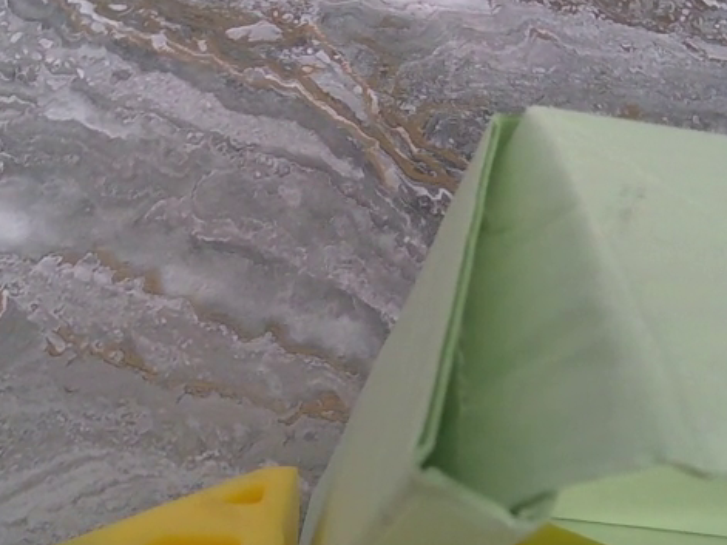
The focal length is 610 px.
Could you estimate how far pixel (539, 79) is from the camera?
approximately 200 millimetres
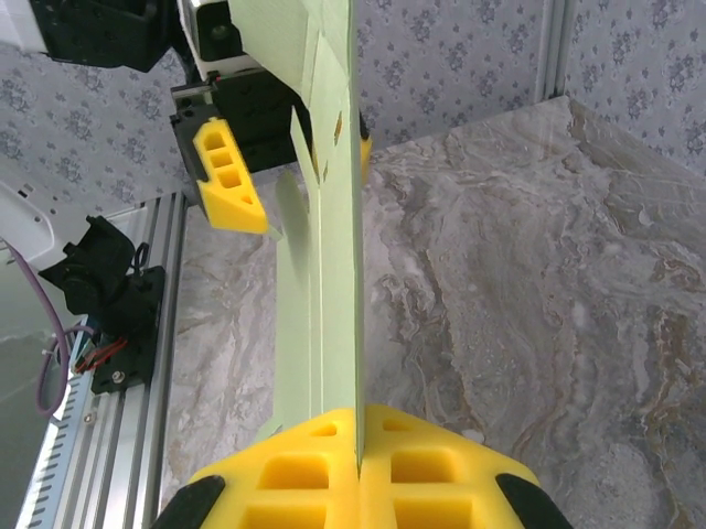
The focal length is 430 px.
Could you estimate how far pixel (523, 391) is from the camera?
approximately 404 millimetres
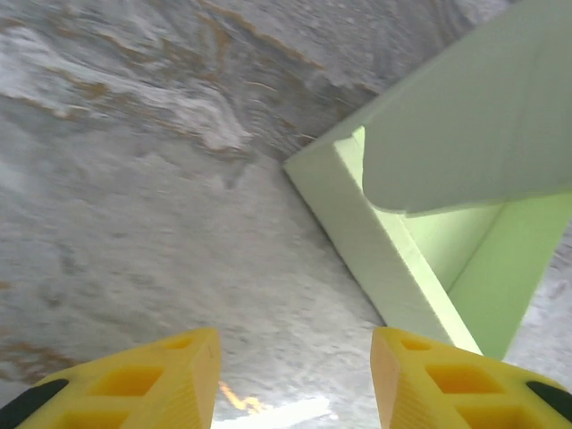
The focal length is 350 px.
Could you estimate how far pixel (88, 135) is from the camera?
approximately 106 millimetres
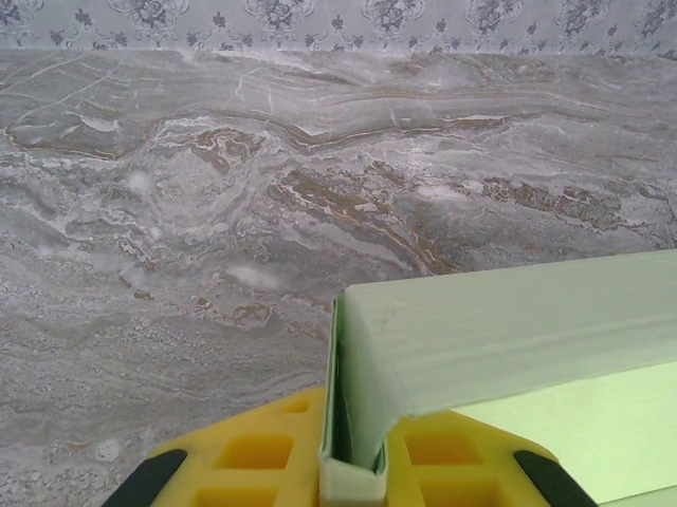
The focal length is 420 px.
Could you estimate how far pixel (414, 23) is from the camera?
approximately 437 millimetres
